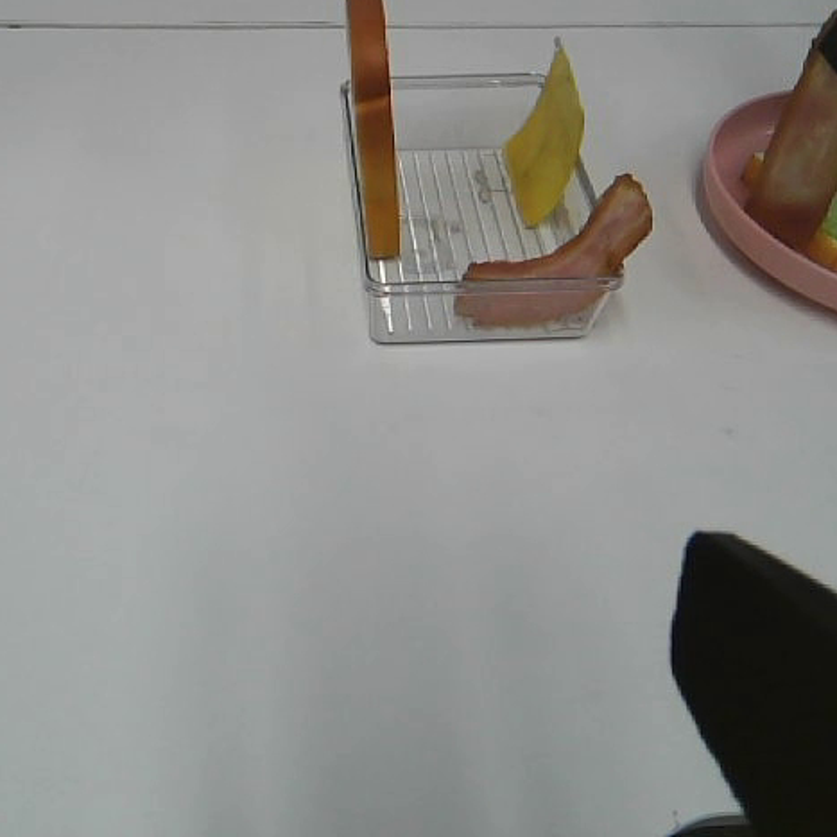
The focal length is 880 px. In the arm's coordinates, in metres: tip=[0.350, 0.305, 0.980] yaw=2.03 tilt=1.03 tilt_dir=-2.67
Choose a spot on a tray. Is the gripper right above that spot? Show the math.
Tray: pixel (495, 316)
Going straight down, the gripper lands: below the picture
Error right in the picture ~ 0.097 m
Error up in the picture ~ 0.266 m
Picture right, in the arm's axes = (cos(yaw), sin(yaw)) = (cos(2.03), sin(2.03)) = (-0.443, 0.896)
Picture up, in the arm's axes = (-sin(yaw), cos(yaw)) = (-0.896, -0.443)
Move = error right * picture right + error up * picture up = 0.097 * (-0.443, 0.896) + 0.266 * (-0.896, -0.443) = (-0.281, -0.031) m
Goal = tip + move = (0.350, 0.305) + (-0.281, -0.031) = (0.069, 0.274) m
Distance to move = sqrt((-0.281)**2 + (-0.031)**2) = 0.283 m
Lined up (within 0.02 m)? 0.283 >= 0.02, so no
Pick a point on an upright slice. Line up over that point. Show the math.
Upright slice: pixel (371, 120)
Going straight down, the gripper lands: below the picture
Error right in the picture ~ 0.028 m
Error up in the picture ~ 0.331 m
Picture right, in the arm's axes = (cos(yaw), sin(yaw)) = (cos(2.03), sin(2.03)) = (-0.443, 0.896)
Picture up, in the arm's axes = (-sin(yaw), cos(yaw)) = (-0.896, -0.443)
Move = error right * picture right + error up * picture up = 0.028 * (-0.443, 0.896) + 0.331 * (-0.896, -0.443) = (-0.309, -0.122) m
Goal = tip + move = (0.350, 0.305) + (-0.309, -0.122) = (0.041, 0.183) m
Distance to move = sqrt((-0.309)**2 + (-0.122)**2) = 0.332 m
Lined up before moving (within 0.02 m)? 0.332 >= 0.02, so no
